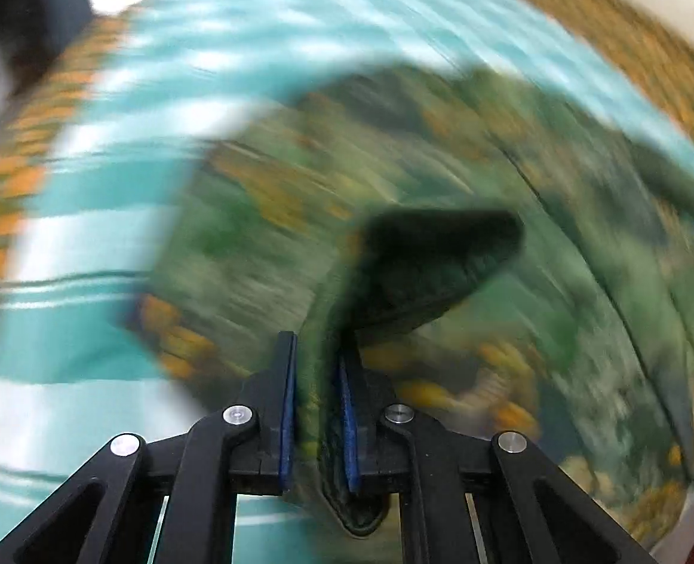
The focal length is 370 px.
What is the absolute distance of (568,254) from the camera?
267mm

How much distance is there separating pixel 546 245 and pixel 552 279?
0.035 metres

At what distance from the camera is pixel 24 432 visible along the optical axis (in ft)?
0.558

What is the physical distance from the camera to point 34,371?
0.633 ft

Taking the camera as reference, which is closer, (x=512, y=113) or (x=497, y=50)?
(x=512, y=113)

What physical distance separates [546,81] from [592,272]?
495mm

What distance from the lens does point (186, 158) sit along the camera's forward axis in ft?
0.985

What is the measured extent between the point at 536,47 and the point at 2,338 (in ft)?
3.501

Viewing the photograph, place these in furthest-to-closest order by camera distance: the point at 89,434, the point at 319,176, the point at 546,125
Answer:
the point at 546,125 → the point at 319,176 → the point at 89,434

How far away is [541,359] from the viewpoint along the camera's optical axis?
21.5 centimetres

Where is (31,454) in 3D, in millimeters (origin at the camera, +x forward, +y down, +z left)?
(164, 129, 216)

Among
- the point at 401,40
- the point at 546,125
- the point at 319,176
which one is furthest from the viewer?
the point at 401,40

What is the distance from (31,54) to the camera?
108.6 cm

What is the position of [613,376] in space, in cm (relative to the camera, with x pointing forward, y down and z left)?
(20.2, 6.9, -18.9)

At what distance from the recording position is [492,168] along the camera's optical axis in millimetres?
317

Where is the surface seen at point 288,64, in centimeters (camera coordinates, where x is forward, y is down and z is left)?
(41.3, -28.3, 7.1)

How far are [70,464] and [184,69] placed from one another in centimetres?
46.8

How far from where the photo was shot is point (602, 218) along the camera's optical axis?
292mm

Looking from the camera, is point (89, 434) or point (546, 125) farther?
point (546, 125)

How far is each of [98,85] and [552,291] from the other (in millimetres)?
585

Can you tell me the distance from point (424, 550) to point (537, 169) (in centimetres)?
36.8

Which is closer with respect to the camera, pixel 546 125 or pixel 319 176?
pixel 319 176

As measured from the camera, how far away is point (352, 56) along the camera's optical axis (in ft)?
1.473
